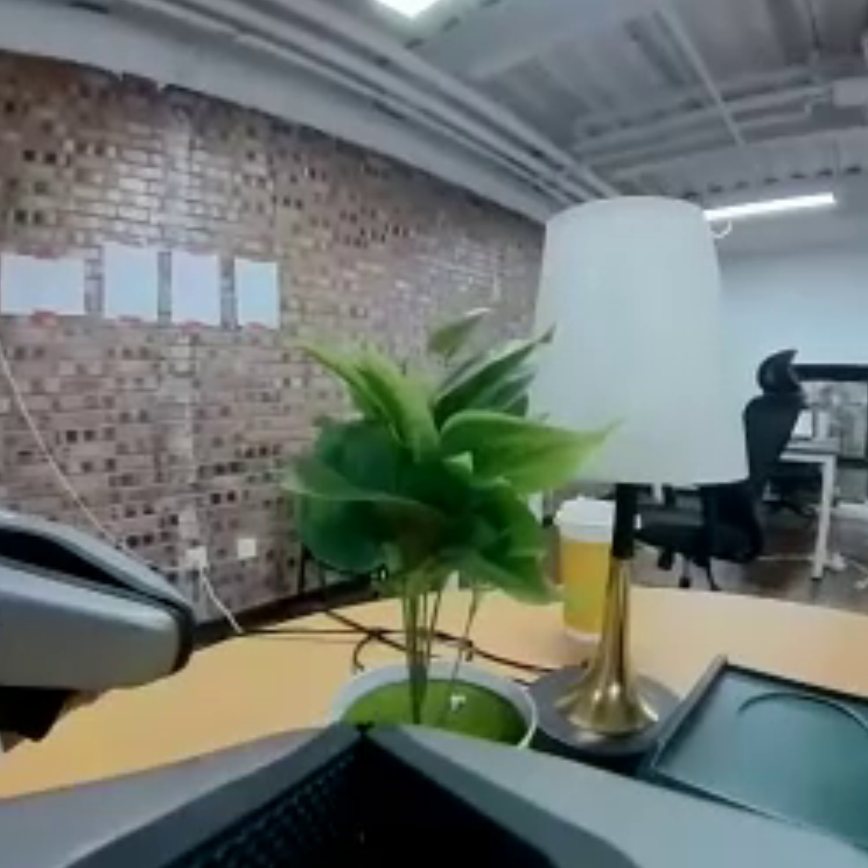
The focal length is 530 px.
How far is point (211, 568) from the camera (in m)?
2.250
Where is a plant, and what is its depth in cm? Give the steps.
Location: (439, 470)
Edges: (360, 350), (534, 600)
Size in pixels = sqrt((534 - 360)^2 + (600 - 350)^2) = 305 px
Real size: about 11.7 cm
Depth = focal length * real size / size in pixels = 530 * 11.7 / 305 = 20.3 cm
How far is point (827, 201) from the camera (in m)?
2.698
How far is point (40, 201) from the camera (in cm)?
162.6
